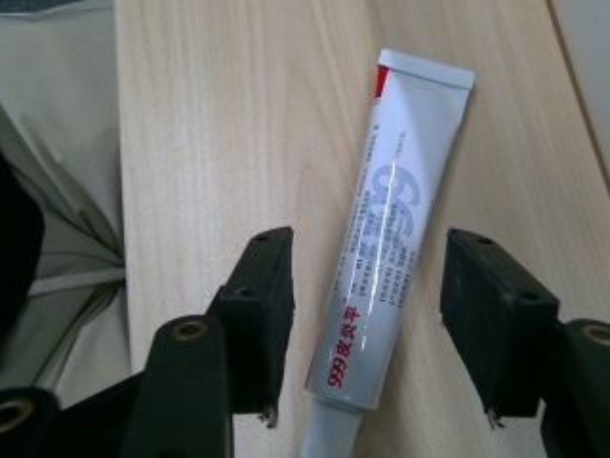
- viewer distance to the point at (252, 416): 0.13 m
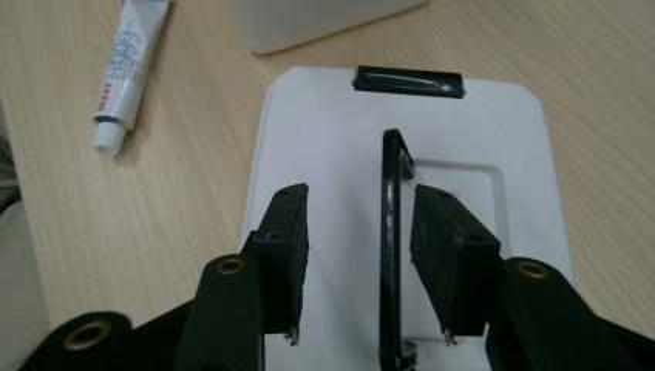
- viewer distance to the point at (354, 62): 0.25 m
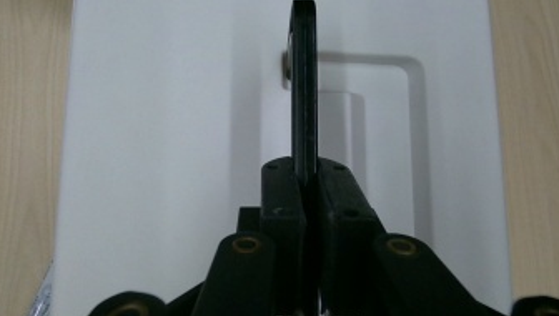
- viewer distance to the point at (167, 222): 0.14 m
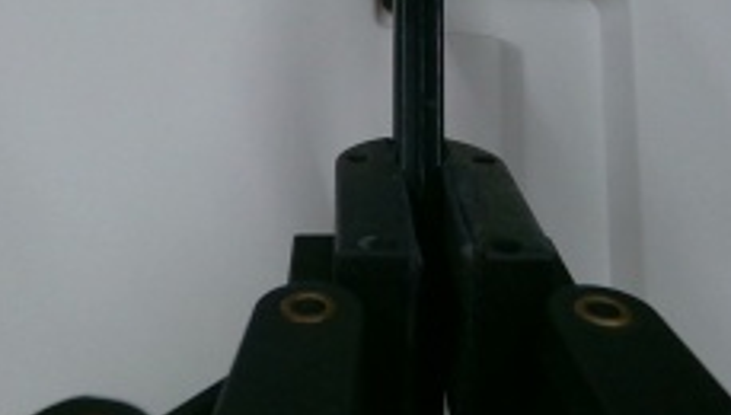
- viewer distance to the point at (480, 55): 0.18 m
